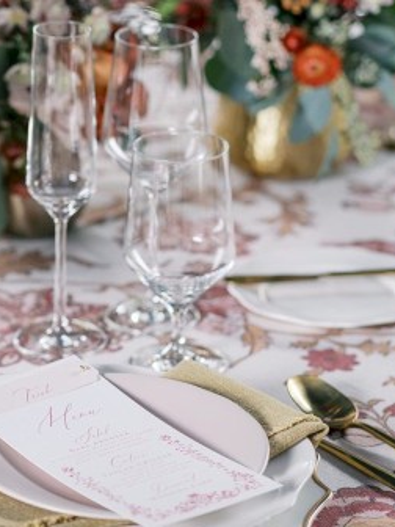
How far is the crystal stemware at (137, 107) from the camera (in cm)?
130.6
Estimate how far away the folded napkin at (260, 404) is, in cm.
103.3
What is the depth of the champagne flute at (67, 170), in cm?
120.3
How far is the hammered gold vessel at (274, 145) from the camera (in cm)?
159.3
